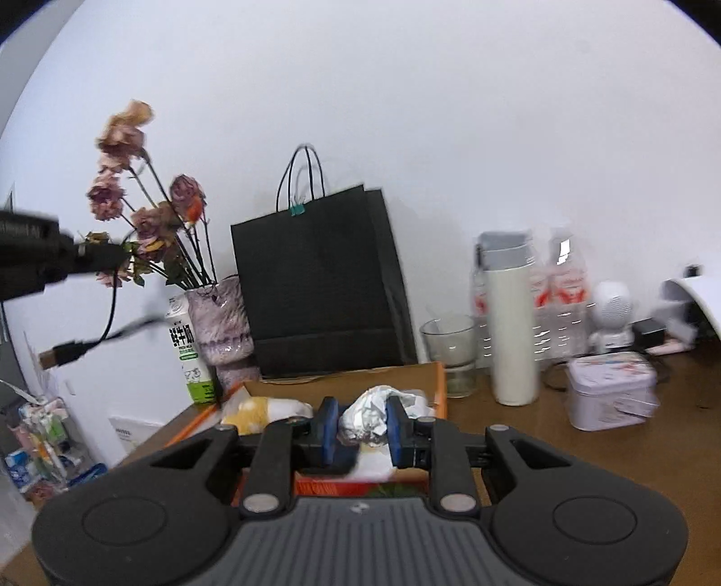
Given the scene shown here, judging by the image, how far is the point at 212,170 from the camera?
58.5 centimetres

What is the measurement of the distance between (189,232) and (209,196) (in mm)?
182

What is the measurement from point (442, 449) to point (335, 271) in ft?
1.33

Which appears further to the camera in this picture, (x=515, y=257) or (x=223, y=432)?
(x=515, y=257)

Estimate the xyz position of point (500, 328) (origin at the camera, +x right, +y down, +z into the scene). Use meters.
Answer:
(0.173, 0.001, 0.390)

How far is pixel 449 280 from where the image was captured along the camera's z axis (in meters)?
0.53

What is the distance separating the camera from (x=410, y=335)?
538mm

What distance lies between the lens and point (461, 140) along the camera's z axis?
449 millimetres

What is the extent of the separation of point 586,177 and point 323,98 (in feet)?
1.51

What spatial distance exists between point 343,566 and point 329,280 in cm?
45.0

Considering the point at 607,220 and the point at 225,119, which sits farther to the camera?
the point at 225,119

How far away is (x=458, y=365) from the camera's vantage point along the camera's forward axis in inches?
17.74

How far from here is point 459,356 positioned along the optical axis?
1.463 feet

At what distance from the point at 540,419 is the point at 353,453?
234 mm

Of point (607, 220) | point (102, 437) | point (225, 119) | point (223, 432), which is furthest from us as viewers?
point (102, 437)

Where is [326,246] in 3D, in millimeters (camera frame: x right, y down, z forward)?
(-50, -114, 465)

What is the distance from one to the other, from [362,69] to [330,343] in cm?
47.0

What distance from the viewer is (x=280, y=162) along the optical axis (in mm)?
543

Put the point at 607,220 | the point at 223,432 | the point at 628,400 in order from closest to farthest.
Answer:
the point at 223,432, the point at 628,400, the point at 607,220

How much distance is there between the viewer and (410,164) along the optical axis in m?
0.49

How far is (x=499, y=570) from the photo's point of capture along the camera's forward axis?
1.45 inches

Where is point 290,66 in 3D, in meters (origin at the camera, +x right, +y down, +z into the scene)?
(-0.131, -0.487, 0.474)

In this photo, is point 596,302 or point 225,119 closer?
point 596,302
